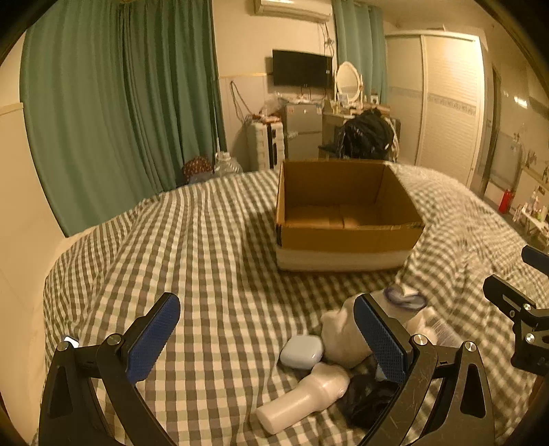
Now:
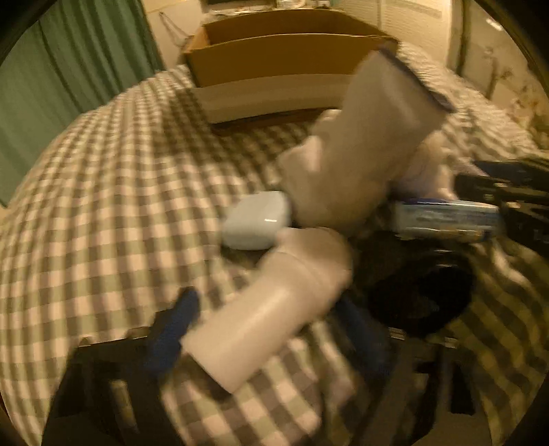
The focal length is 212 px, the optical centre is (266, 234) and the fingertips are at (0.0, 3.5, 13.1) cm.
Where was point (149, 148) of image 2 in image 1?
[234, 279]
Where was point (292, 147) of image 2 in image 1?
[330, 307]
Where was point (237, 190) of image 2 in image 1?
[292, 327]
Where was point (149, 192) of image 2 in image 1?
[237, 321]
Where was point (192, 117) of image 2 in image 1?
[263, 250]
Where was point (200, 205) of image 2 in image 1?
[269, 335]
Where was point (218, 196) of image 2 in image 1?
[280, 331]
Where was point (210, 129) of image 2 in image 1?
[276, 267]
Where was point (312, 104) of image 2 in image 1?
[350, 268]
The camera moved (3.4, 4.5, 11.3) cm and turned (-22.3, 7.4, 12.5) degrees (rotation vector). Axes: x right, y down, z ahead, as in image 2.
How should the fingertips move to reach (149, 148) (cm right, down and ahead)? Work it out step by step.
Match in image 1: (234, 279)
Lens distortion: too large to triangulate
Depth by eye ≈ 16.7 cm
Right of the camera ≈ -11.1 cm
Down from the camera ≈ -8.2 cm
Offset = (right, down, depth) - fingertips = (-11.1, -8.2, 16.7) - (0.0, 3.5, 13.1) = (-11.1, -11.7, 3.6) cm
Would closing now pinch that exact spot? no
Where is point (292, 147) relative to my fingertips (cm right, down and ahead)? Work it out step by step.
Match in image 1: (330, 307)
Lens distortion: too large to triangulate
Depth by eye ≈ 19.1 cm
Right of the camera ≈ 2.6 cm
Down from the camera ≈ -8.4 cm
Offset = (right, down, depth) - fingertips = (2.6, -8.4, 19.1) - (0.0, 3.5, 13.1) = (2.6, -11.9, 6.0) cm
Would closing now pinch that exact spot? no
